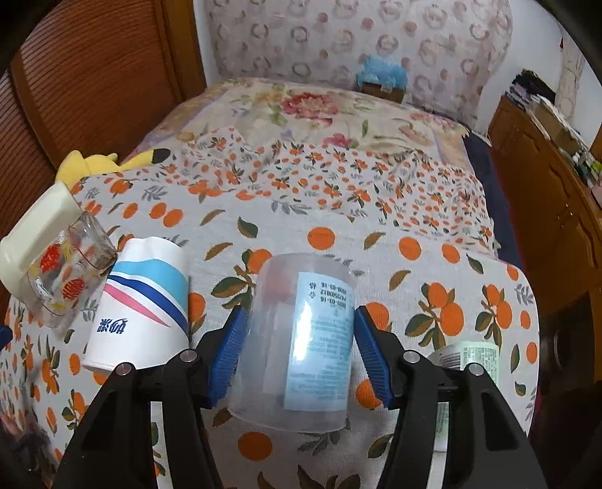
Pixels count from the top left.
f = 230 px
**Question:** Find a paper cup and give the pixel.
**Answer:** (141, 305)

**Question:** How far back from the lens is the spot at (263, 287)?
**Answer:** 0.106 m

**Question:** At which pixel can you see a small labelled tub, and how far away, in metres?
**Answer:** (467, 357), 0.090 m

